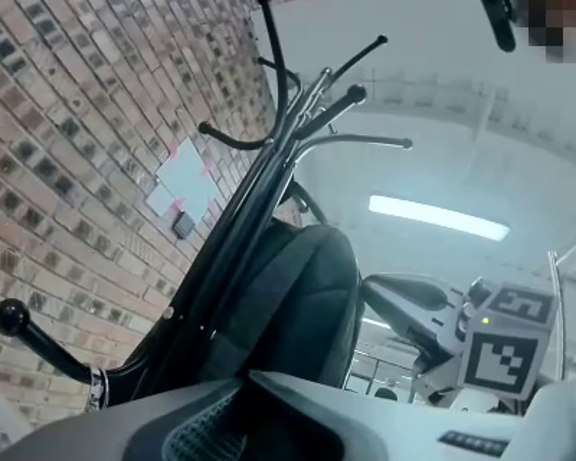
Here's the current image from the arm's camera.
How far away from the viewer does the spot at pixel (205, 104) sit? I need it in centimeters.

roughly 82.6 cm

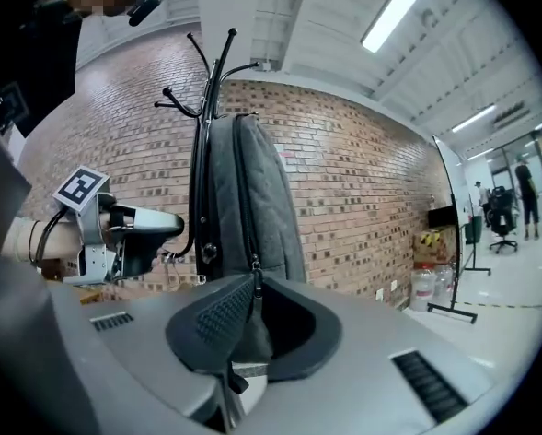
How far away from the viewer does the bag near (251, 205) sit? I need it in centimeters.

roughly 15.3 cm

